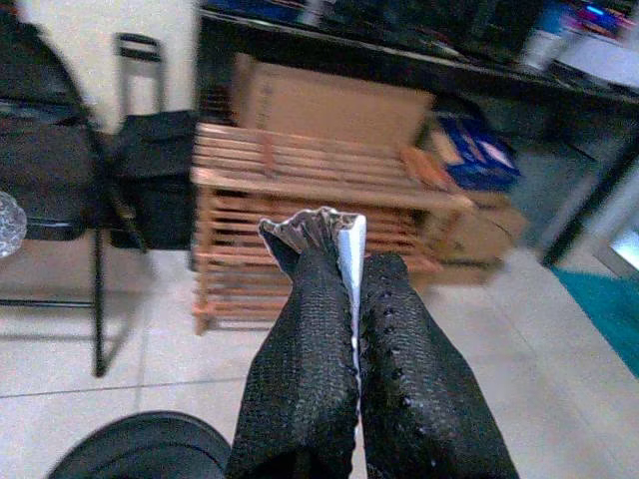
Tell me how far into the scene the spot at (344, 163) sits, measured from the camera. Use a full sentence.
The spot at (344, 163) lies at roughly 0.905 m from the camera.
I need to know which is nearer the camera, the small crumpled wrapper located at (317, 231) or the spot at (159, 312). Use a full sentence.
Looking at the small crumpled wrapper located at (317, 231) and the spot at (159, 312), what sits nearer the lens is the small crumpled wrapper located at (317, 231).
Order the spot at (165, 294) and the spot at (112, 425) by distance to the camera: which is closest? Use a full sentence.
In this photo, of the spot at (165, 294) and the spot at (112, 425), the one closer to the camera is the spot at (112, 425).
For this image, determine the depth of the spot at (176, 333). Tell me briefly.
The depth at the spot at (176, 333) is 0.978 m.
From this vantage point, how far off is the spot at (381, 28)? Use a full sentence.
The image puts the spot at (381, 28) at a depth of 1.009 m.
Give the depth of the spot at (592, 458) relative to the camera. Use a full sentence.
From the lens, the spot at (592, 458) is about 0.924 m away.
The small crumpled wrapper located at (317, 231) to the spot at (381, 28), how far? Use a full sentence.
As the crow flies, the small crumpled wrapper located at (317, 231) to the spot at (381, 28) is 1.060 m.
